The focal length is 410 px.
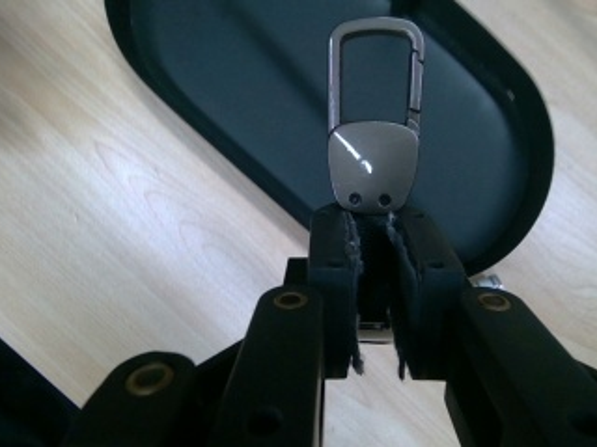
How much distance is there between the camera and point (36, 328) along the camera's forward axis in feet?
0.932

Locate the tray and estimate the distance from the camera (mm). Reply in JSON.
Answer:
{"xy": [221, 112], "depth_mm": 267}

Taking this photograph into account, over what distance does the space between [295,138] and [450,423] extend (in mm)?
216

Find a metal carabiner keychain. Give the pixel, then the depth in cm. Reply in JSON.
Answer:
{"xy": [375, 140], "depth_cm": 9.4}

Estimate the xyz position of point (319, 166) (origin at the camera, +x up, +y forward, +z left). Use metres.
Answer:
(0.037, 0.263, -0.015)

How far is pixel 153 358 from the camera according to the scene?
0.206 ft

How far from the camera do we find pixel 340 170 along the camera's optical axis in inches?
3.82

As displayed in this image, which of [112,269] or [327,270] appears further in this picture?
[112,269]

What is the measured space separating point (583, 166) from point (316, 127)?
0.177 metres

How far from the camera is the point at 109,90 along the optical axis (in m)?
0.274

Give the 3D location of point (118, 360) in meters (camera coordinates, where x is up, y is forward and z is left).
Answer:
(-0.091, 0.280, 0.119)

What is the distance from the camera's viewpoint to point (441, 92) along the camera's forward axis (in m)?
0.254

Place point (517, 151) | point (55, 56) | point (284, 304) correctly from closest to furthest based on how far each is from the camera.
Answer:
point (284, 304) → point (517, 151) → point (55, 56)

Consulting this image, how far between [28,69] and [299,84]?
0.577ft

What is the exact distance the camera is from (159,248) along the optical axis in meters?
0.275

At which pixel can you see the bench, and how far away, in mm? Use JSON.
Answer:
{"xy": [81, 203], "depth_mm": 279}

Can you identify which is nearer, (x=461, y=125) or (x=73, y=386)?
(x=461, y=125)

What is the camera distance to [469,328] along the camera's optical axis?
66mm

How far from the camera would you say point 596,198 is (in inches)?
9.83

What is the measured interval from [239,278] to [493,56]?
0.696 ft
